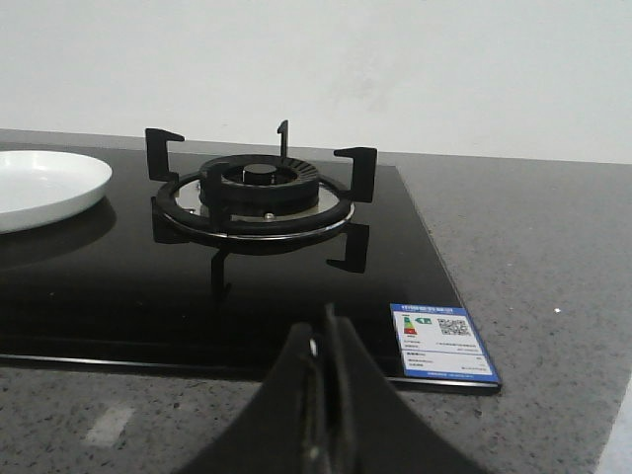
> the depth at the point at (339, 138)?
0.712 m.
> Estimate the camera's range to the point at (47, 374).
0.237 m.
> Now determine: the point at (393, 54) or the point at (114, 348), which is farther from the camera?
The point at (393, 54).
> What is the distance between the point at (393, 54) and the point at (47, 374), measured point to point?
0.574 m.
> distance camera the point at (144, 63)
0.679 m.
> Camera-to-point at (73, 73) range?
0.687 m.
